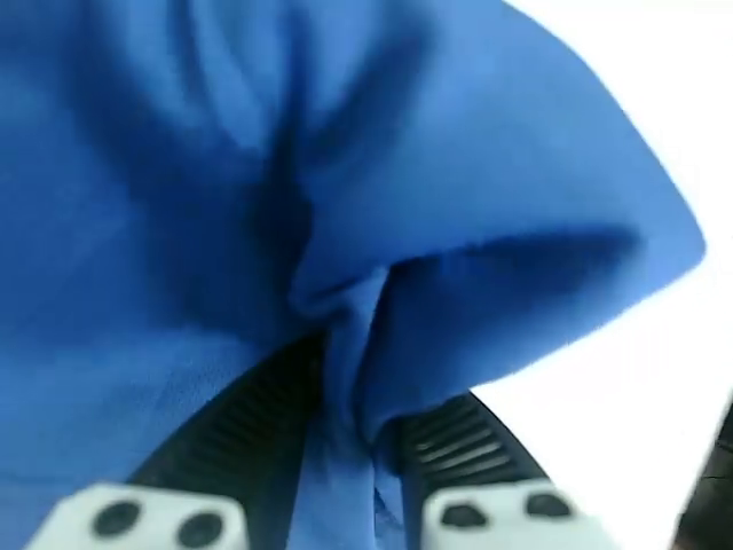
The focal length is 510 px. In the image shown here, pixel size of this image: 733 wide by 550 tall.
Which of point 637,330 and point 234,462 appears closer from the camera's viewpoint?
point 234,462

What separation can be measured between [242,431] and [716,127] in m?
0.282

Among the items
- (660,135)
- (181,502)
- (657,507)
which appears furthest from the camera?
(657,507)

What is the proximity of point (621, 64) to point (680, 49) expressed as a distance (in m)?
0.038

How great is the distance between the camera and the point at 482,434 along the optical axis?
95 mm

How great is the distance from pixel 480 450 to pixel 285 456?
3.5cm

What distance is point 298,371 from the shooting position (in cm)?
11.6

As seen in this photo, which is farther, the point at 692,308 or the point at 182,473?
the point at 692,308

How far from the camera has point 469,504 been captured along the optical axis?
0.075m

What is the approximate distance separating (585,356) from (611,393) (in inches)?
1.15

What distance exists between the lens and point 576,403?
0.263 meters

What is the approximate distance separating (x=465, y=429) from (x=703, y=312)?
0.251 metres

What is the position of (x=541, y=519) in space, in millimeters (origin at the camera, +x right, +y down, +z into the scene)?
(23, 35, 73)

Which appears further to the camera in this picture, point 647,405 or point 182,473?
point 647,405

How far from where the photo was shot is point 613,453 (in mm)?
280

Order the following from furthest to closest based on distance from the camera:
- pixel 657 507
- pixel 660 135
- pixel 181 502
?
pixel 657 507 → pixel 660 135 → pixel 181 502

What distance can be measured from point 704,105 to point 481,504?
0.266 meters

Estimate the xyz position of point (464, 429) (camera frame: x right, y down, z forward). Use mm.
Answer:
(16, 29, 96)

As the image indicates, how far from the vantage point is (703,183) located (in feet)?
0.884

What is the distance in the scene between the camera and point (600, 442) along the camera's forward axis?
276 mm

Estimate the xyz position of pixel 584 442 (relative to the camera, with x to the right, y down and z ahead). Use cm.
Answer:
(10.9, 8.8, 27.1)

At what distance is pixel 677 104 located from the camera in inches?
9.94

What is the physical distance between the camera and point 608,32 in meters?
0.230
